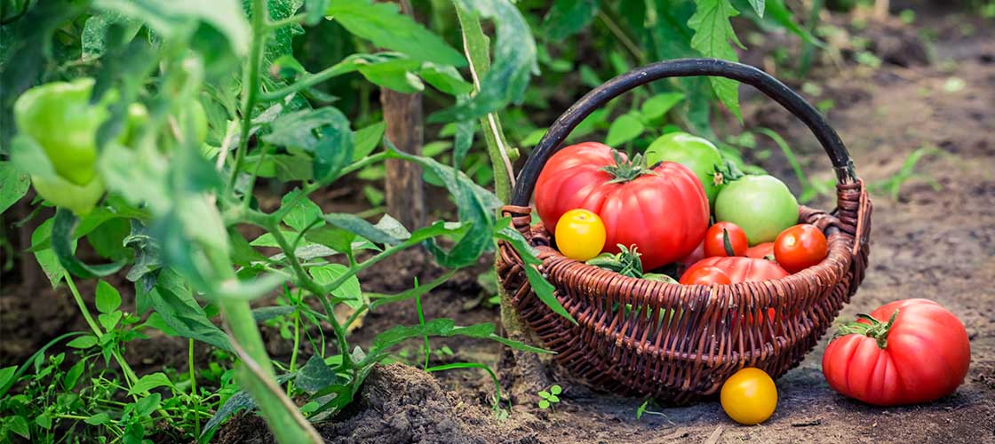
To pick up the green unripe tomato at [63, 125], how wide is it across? 50 mm
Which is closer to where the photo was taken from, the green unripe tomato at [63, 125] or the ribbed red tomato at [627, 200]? The green unripe tomato
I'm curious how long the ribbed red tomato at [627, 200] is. 120 mm
